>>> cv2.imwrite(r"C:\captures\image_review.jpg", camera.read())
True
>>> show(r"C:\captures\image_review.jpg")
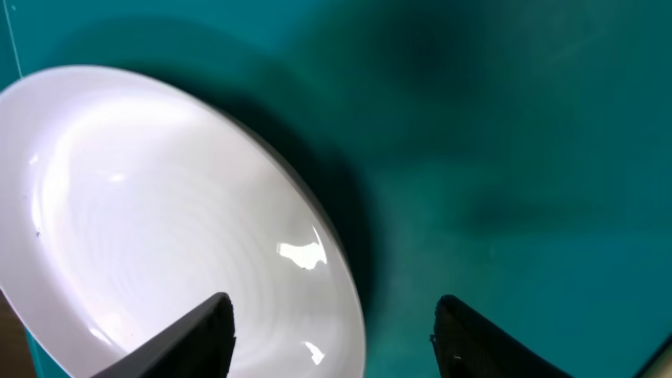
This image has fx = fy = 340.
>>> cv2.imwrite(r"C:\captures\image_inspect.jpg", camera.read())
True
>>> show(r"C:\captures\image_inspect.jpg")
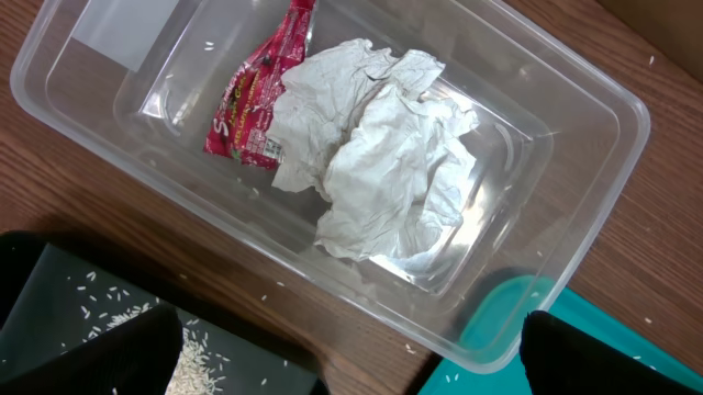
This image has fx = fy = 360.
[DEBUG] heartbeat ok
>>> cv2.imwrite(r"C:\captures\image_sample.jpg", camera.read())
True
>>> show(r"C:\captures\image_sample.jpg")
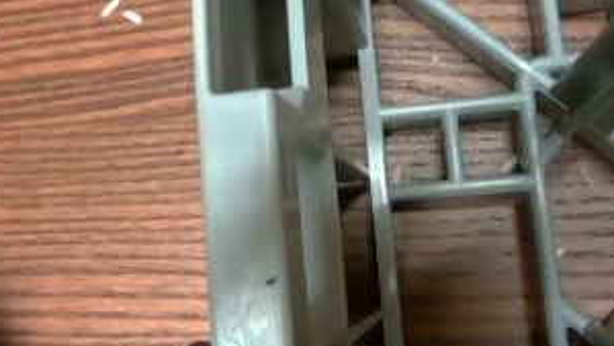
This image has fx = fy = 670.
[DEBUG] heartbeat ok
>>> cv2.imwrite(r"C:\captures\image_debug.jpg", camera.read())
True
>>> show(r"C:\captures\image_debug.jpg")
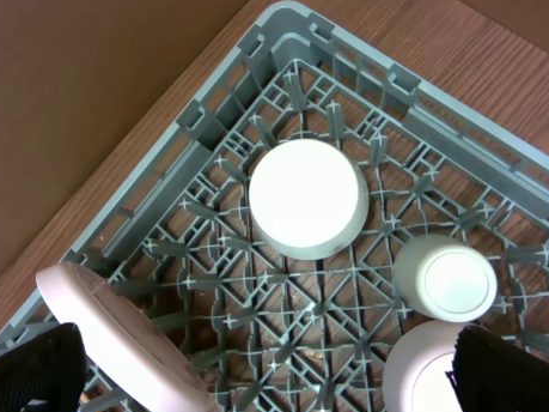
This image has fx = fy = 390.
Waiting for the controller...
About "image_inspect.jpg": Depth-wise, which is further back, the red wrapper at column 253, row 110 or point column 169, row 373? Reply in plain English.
Depth comparison of the red wrapper at column 253, row 110 and point column 169, row 373: the farther is the red wrapper at column 253, row 110.
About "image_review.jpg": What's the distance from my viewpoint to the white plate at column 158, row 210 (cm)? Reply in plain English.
Relative to the camera, the white plate at column 158, row 210 sits at a depth of 15.1 cm.
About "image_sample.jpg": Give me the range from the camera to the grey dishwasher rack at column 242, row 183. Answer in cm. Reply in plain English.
The photo places the grey dishwasher rack at column 242, row 183 at a depth of 7.8 cm.
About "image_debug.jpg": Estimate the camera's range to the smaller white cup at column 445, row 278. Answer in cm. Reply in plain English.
The camera sees the smaller white cup at column 445, row 278 at a depth of 29.1 cm.
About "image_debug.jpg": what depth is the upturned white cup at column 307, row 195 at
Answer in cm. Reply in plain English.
The upturned white cup at column 307, row 195 is at a depth of 34.9 cm.
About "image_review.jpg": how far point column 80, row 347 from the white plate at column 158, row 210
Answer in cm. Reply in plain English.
From point column 80, row 347 to the white plate at column 158, row 210 it is 10.5 cm.
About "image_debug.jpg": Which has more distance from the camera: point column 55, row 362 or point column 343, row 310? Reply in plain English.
Of the two, point column 343, row 310 and point column 55, row 362, the farther is point column 343, row 310.
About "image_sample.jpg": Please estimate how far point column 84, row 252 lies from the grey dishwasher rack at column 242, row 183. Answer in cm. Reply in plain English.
From point column 84, row 252 to the grey dishwasher rack at column 242, row 183 it is 12.5 cm.
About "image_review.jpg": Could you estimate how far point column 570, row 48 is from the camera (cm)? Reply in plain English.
Point column 570, row 48 sits 9.3 cm from the camera.
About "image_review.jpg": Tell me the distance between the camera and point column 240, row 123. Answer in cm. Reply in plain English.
From where the picture was taken, point column 240, row 123 is about 12.3 cm away.
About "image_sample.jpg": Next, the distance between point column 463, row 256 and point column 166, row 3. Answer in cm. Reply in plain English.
The vector from point column 463, row 256 to point column 166, row 3 has a length of 11.1 cm.
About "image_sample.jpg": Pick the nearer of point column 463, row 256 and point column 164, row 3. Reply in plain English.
Of point column 463, row 256 and point column 164, row 3, nearest the camera position is point column 463, row 256.
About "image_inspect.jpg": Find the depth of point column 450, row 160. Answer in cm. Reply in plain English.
Point column 450, row 160 is at a depth of 27.9 cm.
